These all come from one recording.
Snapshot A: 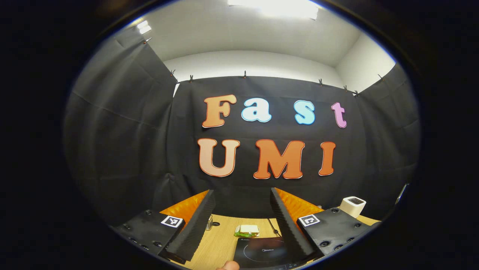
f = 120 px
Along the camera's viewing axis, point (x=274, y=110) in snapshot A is 0.85 m out.
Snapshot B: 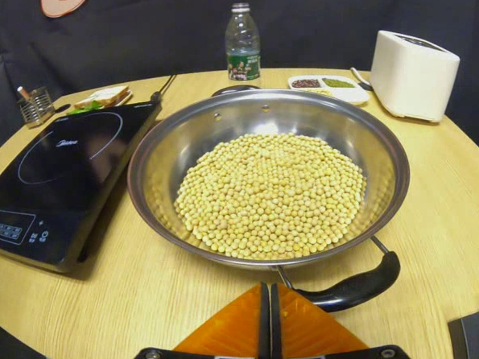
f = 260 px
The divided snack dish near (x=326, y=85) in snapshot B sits 0.49 m from the camera.
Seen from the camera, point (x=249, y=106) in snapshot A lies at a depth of 0.89 m.
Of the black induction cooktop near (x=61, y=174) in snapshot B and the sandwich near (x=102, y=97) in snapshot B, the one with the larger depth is the sandwich.
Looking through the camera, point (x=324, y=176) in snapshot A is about 0.65 m away.
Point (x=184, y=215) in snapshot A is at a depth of 0.08 m.
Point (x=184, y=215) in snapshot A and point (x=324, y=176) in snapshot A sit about 0.92 m from each other.
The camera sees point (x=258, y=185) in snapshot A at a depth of 0.72 m.
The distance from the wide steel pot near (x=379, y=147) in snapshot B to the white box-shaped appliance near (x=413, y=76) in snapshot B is 0.23 m.
